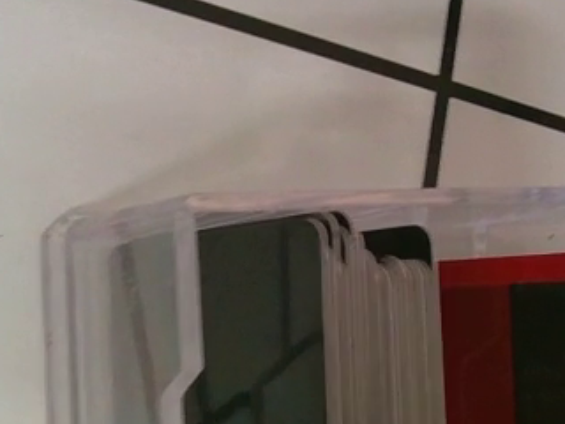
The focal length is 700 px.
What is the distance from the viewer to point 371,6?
0.159 meters

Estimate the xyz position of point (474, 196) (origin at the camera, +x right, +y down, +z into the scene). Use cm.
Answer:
(4.5, -0.3, 16.1)

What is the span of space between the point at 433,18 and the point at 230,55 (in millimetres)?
50

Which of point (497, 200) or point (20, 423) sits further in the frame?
point (497, 200)

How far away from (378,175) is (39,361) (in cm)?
7.9

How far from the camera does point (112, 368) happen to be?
133 mm

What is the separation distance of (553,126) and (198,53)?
0.088 m

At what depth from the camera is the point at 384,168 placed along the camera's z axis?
0.509ft

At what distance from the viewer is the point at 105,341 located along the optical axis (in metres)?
0.133

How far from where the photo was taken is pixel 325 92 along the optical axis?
0.153m

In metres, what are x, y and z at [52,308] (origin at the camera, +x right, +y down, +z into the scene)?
(-0.043, 0.018, 0.131)

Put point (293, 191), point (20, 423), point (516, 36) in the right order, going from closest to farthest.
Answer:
point (20, 423), point (293, 191), point (516, 36)

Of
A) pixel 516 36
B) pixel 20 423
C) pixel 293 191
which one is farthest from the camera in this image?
pixel 516 36

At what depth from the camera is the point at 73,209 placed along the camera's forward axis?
134mm

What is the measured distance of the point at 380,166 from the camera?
0.509ft

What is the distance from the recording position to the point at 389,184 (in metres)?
0.155

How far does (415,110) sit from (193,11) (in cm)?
5.3

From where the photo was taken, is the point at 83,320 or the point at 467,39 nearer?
the point at 83,320

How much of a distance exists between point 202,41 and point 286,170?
31mm

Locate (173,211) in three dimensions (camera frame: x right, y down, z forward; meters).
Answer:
(-0.021, 0.000, 0.139)

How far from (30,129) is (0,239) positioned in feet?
0.069

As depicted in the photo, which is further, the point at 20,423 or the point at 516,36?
the point at 516,36

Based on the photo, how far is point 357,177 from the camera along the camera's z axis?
6.02 inches
